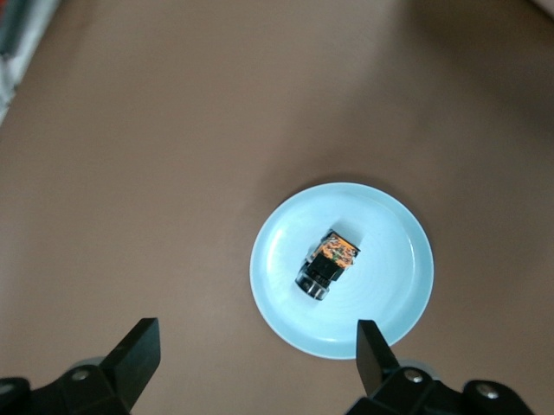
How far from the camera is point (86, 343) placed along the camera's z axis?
393mm

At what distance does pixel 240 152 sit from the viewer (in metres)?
0.355

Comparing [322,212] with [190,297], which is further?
[190,297]

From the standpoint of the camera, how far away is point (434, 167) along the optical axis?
1.122 ft

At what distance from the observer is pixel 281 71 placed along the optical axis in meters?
0.343

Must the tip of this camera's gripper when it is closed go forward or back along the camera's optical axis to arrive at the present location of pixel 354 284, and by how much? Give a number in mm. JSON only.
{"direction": "forward", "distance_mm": 191}

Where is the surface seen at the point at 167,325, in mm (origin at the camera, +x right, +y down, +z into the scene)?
(-129, 131, 383)

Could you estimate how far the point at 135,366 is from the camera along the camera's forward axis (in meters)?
0.125

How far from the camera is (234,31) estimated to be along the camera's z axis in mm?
342

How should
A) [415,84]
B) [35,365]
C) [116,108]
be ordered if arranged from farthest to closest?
[35,365] → [116,108] → [415,84]

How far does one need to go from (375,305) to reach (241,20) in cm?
32.8

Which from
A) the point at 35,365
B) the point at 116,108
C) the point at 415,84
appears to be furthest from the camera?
the point at 35,365

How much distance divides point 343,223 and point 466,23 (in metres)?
0.229

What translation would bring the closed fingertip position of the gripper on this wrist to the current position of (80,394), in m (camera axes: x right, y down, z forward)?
(-0.046, -0.010, -0.070)

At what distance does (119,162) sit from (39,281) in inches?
6.84

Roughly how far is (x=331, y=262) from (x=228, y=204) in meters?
0.124

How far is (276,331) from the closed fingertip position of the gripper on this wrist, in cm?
20.1

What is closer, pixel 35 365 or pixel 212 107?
pixel 212 107

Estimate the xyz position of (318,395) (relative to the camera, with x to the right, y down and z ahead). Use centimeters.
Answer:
(4.4, 21.0, 37.9)

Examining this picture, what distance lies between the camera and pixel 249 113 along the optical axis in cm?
35.0

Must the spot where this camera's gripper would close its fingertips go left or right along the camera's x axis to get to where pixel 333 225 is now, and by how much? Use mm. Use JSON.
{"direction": "right", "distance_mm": 66}

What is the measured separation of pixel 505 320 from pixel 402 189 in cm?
17.8

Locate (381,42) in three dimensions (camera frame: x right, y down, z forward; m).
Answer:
(0.101, -0.168, 0.333)

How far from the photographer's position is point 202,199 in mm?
364

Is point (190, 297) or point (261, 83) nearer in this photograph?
point (261, 83)

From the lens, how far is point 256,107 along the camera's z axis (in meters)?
0.349

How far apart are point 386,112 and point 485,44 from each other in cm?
11.3
